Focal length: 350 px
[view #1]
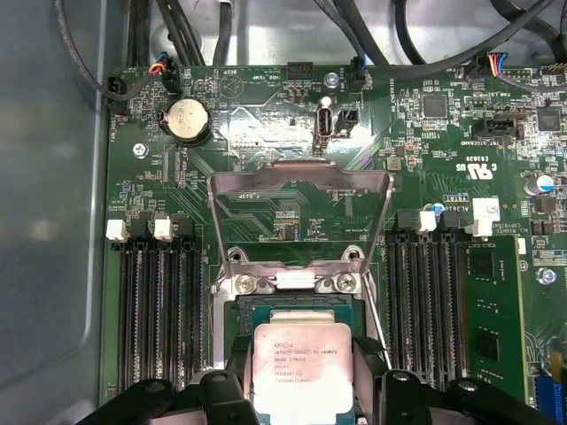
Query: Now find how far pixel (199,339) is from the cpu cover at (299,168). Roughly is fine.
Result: around 93 mm
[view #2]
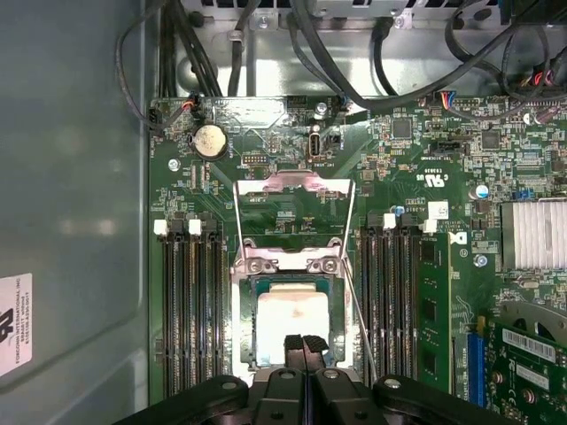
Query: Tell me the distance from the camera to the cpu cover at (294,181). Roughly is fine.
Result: around 224 mm
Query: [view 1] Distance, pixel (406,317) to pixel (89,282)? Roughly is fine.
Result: around 146 mm
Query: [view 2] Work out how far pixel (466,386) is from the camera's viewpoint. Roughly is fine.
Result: around 221 mm
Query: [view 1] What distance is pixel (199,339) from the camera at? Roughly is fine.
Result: around 161 mm
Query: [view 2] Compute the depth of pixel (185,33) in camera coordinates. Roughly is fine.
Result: around 232 mm
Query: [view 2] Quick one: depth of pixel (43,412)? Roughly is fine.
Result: around 127 mm
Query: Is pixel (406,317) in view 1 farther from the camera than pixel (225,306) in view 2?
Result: no
